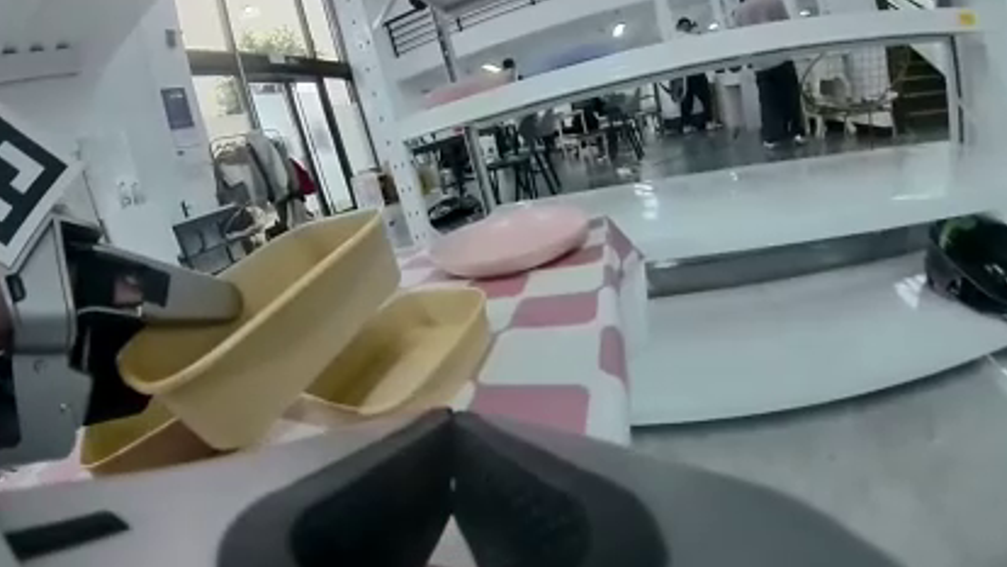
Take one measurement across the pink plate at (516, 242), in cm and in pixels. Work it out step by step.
Actual size ~ 23.5 cm
Edge pixels: (434, 263), (591, 218)
Size in the image = sqrt((591 - 434)**2 + (263 - 218)**2) = 163 px
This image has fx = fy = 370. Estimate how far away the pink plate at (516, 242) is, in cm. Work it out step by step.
Depth = focal length * actual size / size in the image = 370 * 23.5 / 163 = 53.3 cm
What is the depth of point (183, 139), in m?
3.094
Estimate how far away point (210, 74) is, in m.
3.562
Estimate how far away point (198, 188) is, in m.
3.205
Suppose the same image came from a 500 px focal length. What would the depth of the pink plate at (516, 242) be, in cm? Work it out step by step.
Depth = focal length * actual size / size in the image = 500 * 23.5 / 163 = 72.1 cm
